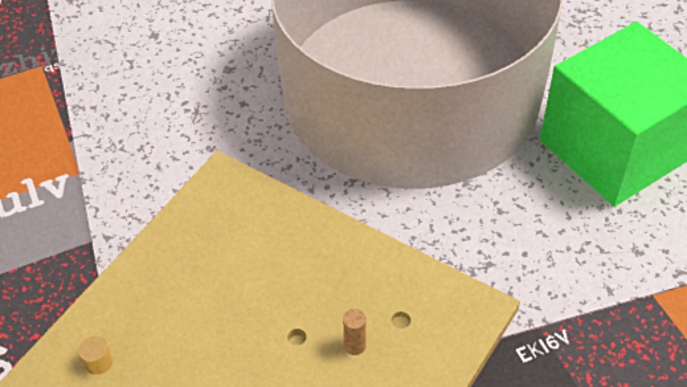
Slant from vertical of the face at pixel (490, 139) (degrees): 1
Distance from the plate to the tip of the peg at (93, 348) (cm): 1
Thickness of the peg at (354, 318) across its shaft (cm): 1
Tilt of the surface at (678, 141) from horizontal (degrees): 90
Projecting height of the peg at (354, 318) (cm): 2
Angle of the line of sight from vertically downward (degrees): 39
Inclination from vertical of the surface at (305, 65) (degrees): 0
